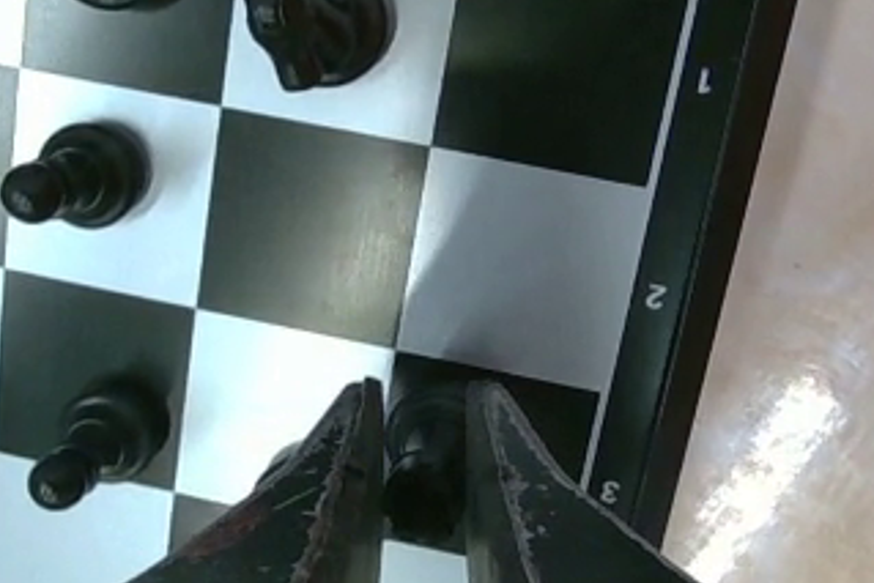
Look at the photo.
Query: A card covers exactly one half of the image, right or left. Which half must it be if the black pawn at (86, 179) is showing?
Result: right
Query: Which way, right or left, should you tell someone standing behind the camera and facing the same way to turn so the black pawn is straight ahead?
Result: left
